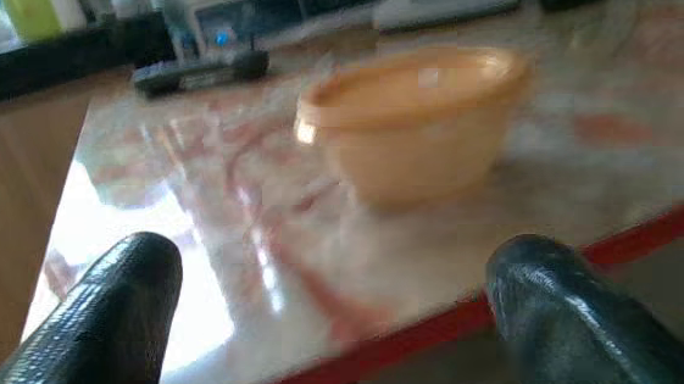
Input: will need to grip the bowl, how wide is it
A) 0.228 m B) 0.492 m C) 0.106 m
Output: C)
